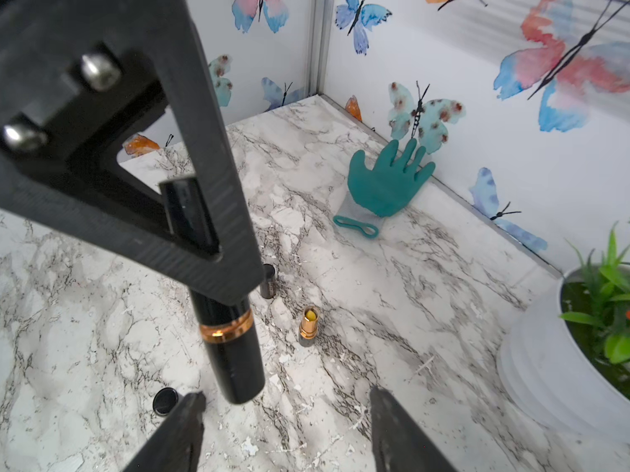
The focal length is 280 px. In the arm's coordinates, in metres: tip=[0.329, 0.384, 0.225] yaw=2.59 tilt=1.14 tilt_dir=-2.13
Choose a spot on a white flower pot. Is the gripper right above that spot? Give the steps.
White flower pot: pixel (552, 380)
Spot straight below the gripper: (273, 460)
Error right in the picture ≈ 0.226 m
Error up in the picture ≈ 0.047 m
Picture right, in the arm's axes = (cos(yaw), sin(yaw)) = (cos(2.59), sin(2.59)) = (-0.852, 0.524)
Picture up, in the arm's axes = (-sin(yaw), cos(yaw)) = (-0.524, -0.852)
Move = error right × picture right + error up × picture up = 0.226 × (-0.852, 0.524) + 0.047 × (-0.524, -0.852) = (-0.217, 0.078) m
Target = tip + move = (0.329, 0.384) + (-0.217, 0.078) = (0.112, 0.462) m
Length of the move = √((-0.217)² + 0.078²) = 0.231 m
Lined up (within 0.02 m)? 0.231 ≥ 0.02, so no
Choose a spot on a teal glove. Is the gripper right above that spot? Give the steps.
Teal glove: pixel (384, 187)
Spot straight below the gripper: (273, 460)
Error right in the picture ≈ 0.168 m
Error up in the picture ≈ 0.334 m
Picture right, in the arm's axes = (cos(yaw), sin(yaw)) = (cos(2.59), sin(2.59)) = (-0.852, 0.524)
Picture up, in the arm's axes = (-sin(yaw), cos(yaw)) = (-0.524, -0.852)
Move = error right × picture right + error up × picture up = 0.168 × (-0.852, 0.524) + 0.334 × (-0.524, -0.852) = (-0.318, -0.197) m
Target = tip + move = (0.329, 0.384) + (-0.318, -0.197) = (0.011, 0.187) m
Length of the move = √((-0.318)² + (-0.197)²) = 0.374 m
Lined up (within 0.02 m)? 0.374 ≥ 0.02, so no
